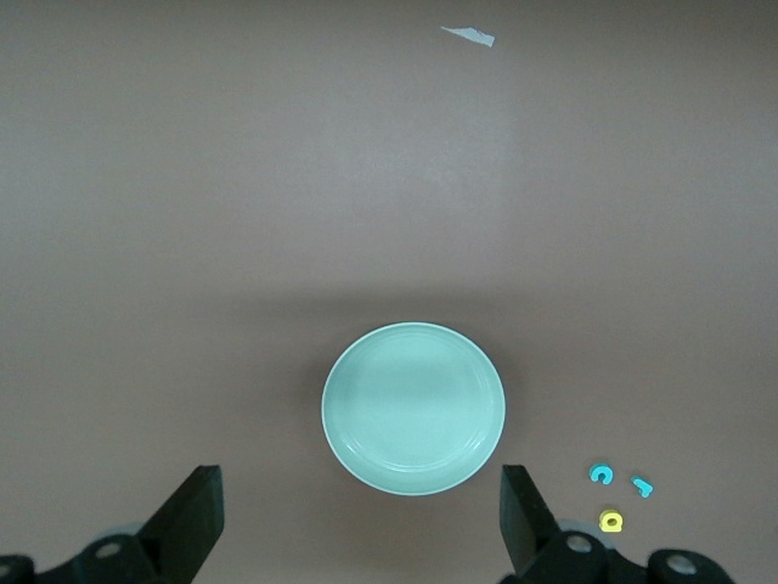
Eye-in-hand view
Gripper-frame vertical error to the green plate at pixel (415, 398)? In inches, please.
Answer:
You'd move 3.2 inches down.
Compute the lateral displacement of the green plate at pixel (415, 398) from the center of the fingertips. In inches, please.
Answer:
I'd say 1.4 inches right.
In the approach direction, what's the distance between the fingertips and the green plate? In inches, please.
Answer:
14.1 inches forward.
